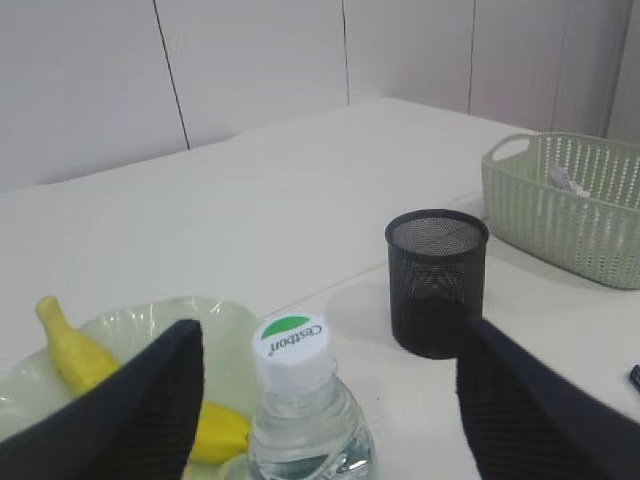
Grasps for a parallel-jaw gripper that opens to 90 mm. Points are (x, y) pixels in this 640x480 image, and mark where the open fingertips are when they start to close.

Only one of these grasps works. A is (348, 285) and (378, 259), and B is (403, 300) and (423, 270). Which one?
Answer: B

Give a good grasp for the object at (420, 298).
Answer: [[381, 258], [491, 262]]

